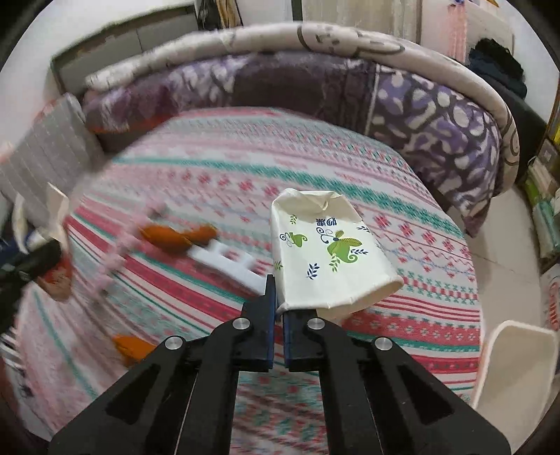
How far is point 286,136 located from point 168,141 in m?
0.209

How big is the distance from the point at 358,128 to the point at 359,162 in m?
0.109

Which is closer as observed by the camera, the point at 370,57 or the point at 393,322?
the point at 393,322

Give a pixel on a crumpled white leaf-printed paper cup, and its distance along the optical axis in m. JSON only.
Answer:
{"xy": [326, 258], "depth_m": 0.119}

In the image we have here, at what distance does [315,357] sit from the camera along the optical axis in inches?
2.64

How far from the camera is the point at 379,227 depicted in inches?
7.43

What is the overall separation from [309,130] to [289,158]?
0.081m

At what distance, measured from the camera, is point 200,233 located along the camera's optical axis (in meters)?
0.187

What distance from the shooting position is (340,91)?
28.9 cm

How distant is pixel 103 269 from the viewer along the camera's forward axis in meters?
0.179

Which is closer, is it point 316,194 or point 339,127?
point 316,194

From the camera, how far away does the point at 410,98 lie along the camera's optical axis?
0.808 feet

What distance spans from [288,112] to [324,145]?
119 millimetres

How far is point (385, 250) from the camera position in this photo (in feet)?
0.574

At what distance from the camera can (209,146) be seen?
0.282 metres

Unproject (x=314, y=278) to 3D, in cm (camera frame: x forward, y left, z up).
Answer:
(10.9, -1.8, -2.5)

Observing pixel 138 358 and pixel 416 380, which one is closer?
pixel 416 380

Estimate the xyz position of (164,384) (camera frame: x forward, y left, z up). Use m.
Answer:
(0.046, 0.035, -0.047)
